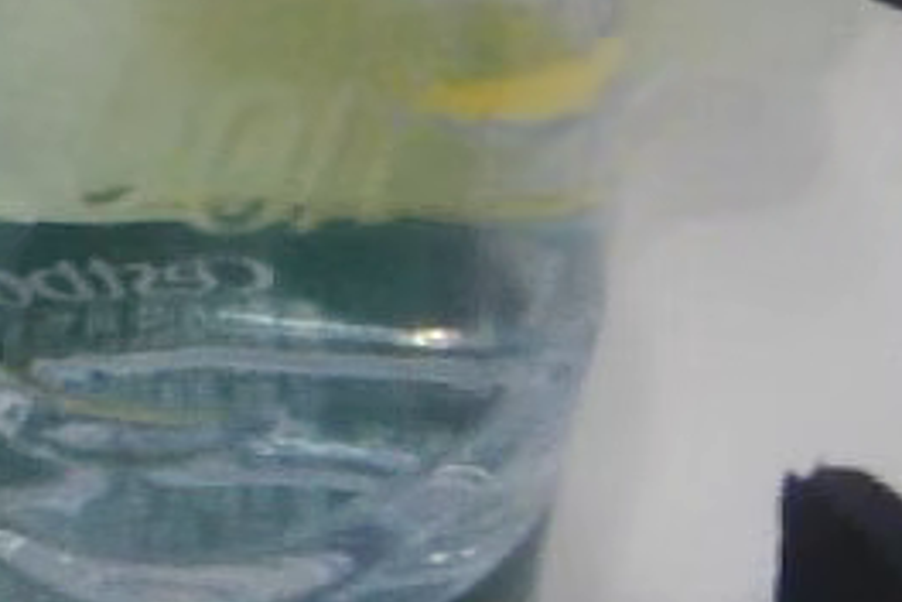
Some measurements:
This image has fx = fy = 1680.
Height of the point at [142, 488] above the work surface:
98 millimeters
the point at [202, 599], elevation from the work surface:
88 millimeters
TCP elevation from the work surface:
88 millimeters
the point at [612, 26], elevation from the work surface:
17 millimeters
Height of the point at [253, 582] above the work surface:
90 millimeters
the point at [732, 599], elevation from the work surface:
0 millimeters
